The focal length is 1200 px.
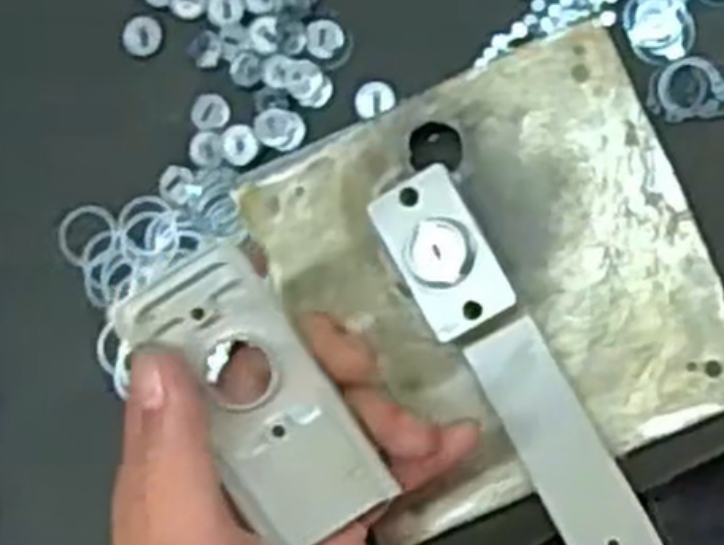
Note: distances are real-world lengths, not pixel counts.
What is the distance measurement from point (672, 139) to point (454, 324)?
0.391 feet

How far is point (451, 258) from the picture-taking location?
1.265ft

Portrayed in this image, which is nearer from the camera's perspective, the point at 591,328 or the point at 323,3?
the point at 591,328

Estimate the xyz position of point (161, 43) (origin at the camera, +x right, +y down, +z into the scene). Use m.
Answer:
(-0.077, -0.089, 0.479)

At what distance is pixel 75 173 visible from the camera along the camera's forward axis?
1.589 ft

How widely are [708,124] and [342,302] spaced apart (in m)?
0.15

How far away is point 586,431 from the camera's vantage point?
1.352 ft

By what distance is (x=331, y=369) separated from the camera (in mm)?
360

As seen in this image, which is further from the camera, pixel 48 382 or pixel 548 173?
pixel 48 382

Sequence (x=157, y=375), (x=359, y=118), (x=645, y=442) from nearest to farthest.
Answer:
(x=157, y=375), (x=645, y=442), (x=359, y=118)

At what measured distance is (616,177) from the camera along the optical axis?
0.42m

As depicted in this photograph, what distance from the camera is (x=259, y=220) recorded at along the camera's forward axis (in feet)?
1.46

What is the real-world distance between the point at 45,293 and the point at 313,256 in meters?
0.12

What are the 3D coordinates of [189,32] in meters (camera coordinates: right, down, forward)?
(-0.066, -0.093, 0.476)

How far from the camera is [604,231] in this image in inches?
16.55

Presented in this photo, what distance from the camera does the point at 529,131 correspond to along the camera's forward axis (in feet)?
1.40

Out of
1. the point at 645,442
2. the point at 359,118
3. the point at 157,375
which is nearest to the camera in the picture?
the point at 157,375

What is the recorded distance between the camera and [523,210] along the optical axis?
427mm

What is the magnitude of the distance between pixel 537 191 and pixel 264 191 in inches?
3.97

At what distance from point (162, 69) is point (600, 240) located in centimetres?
18.4

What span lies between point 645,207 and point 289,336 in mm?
141

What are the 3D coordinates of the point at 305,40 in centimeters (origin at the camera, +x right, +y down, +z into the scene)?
(-2.1, -8.9, 46.6)

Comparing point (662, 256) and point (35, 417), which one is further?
point (35, 417)
